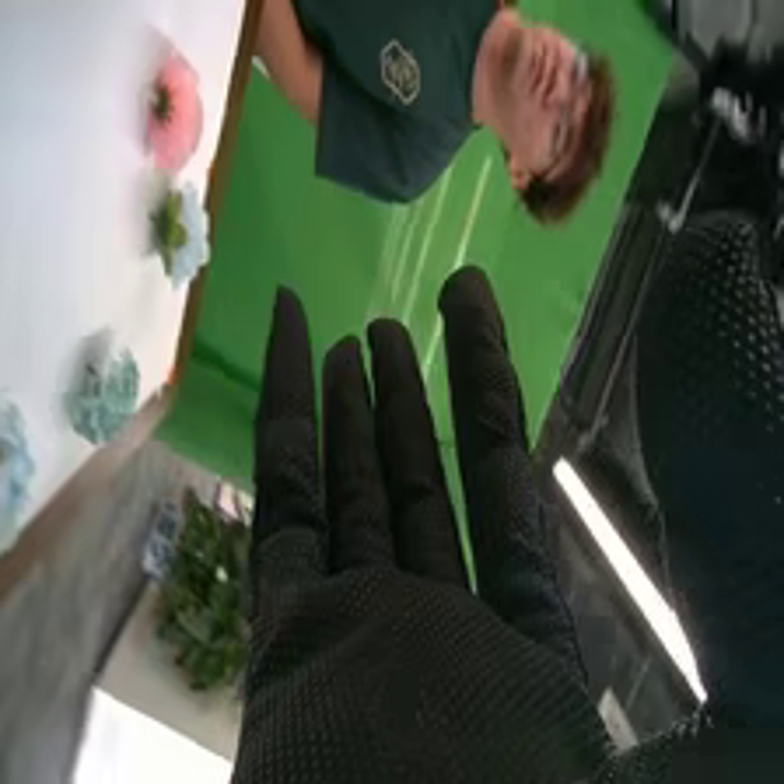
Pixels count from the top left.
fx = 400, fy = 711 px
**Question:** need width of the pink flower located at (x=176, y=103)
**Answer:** 1.3 inches

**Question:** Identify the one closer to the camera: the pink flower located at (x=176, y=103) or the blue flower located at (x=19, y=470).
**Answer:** The blue flower

